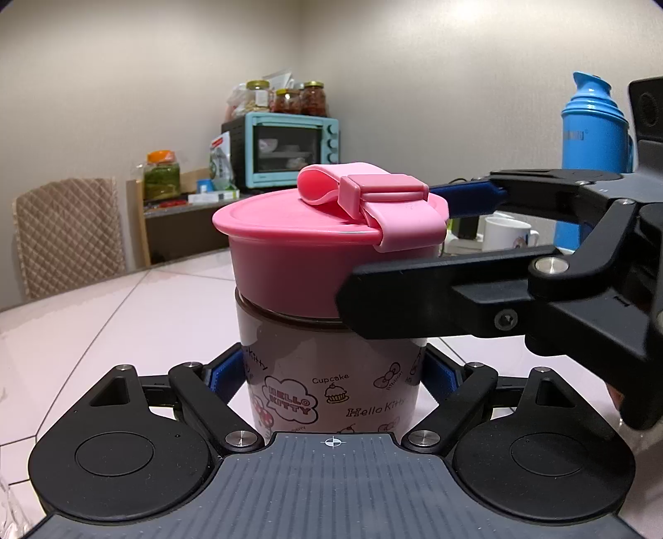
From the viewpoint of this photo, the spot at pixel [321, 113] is 120.7 cm away.
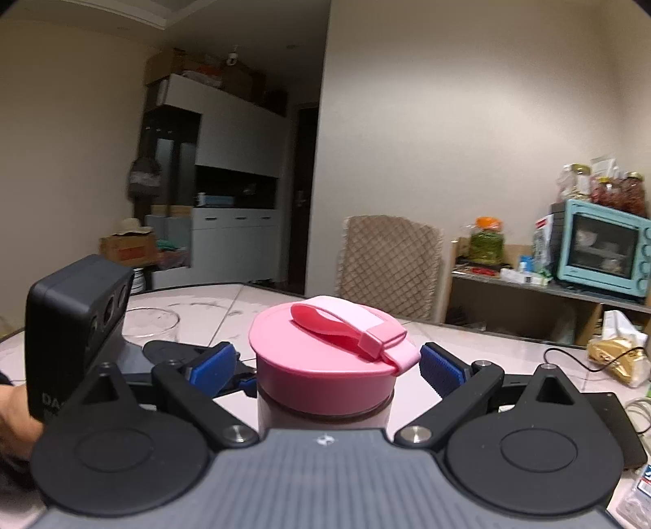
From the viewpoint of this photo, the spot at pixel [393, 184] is 133.3 cm away.
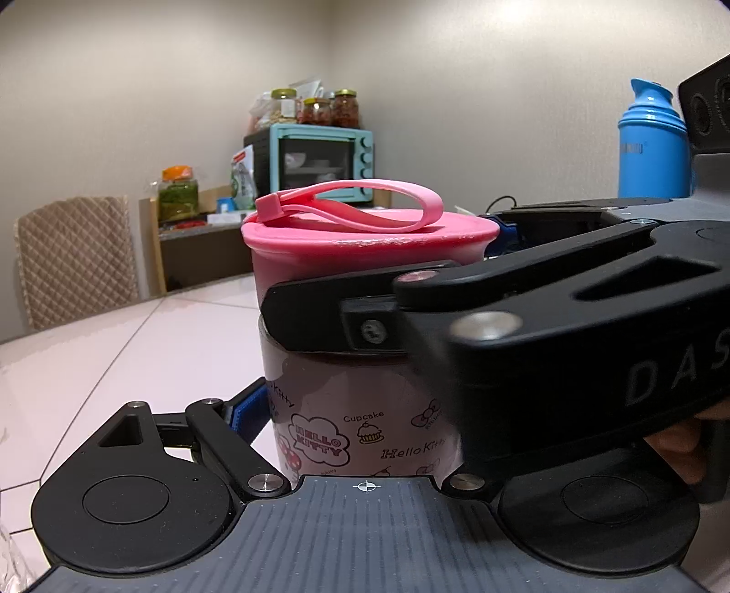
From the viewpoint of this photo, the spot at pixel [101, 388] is 23.4 cm away.
